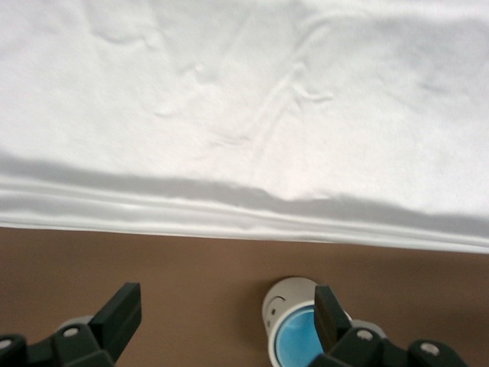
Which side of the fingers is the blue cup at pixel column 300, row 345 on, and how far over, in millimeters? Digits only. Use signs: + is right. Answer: 65
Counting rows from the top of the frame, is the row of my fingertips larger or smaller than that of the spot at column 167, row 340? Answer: smaller
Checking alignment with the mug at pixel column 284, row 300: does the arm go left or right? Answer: right
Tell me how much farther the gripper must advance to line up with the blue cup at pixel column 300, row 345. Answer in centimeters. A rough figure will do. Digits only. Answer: 13
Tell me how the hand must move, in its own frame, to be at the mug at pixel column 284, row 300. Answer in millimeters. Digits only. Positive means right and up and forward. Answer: [52, -80, 162]
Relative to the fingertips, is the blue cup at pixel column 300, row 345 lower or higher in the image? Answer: lower
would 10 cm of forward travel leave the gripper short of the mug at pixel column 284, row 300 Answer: yes
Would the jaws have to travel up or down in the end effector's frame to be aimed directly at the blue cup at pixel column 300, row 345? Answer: down
